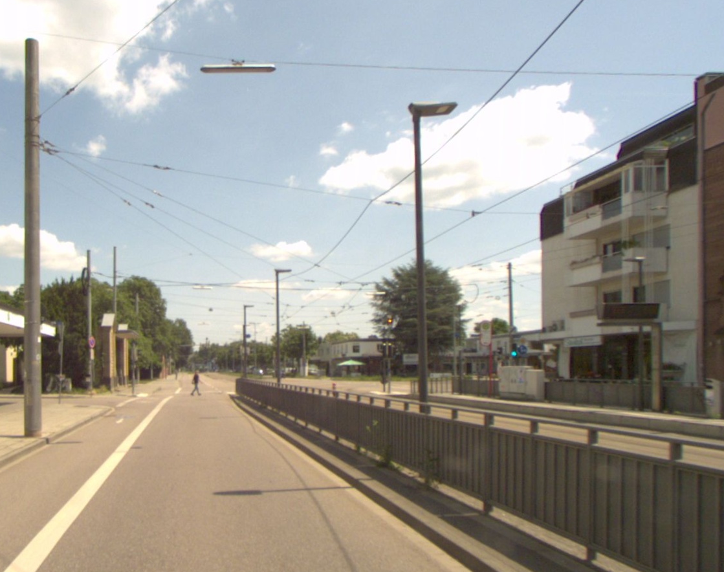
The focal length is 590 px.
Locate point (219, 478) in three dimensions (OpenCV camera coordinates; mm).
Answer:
(-2219, 2993, 8759)

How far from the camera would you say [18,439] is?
464 inches

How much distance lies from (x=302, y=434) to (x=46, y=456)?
601 centimetres

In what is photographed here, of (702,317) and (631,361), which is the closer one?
(702,317)

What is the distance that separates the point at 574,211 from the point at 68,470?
3539cm

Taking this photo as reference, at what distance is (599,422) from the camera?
19245 millimetres

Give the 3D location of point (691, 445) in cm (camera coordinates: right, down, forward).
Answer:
(718, 385, 1605)

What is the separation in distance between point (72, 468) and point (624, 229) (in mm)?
33431

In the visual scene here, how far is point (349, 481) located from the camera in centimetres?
829

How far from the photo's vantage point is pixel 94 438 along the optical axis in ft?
43.4

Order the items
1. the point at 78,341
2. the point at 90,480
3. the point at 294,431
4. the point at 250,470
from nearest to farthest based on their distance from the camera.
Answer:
1. the point at 90,480
2. the point at 250,470
3. the point at 294,431
4. the point at 78,341

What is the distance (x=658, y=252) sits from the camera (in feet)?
115

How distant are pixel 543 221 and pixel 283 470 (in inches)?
1516

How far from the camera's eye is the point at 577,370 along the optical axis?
41515 millimetres

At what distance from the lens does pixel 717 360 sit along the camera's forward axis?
32.3 metres

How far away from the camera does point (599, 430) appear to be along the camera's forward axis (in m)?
19.2

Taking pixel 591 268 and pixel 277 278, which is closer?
pixel 277 278

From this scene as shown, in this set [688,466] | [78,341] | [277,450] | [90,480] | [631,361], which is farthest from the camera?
[631,361]

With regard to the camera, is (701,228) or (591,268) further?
(591,268)

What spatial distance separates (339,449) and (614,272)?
2834 cm

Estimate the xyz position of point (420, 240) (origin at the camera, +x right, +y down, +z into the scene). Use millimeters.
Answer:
(580, -520, 7892)

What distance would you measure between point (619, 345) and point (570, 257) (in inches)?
221

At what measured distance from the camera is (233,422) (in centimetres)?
1864
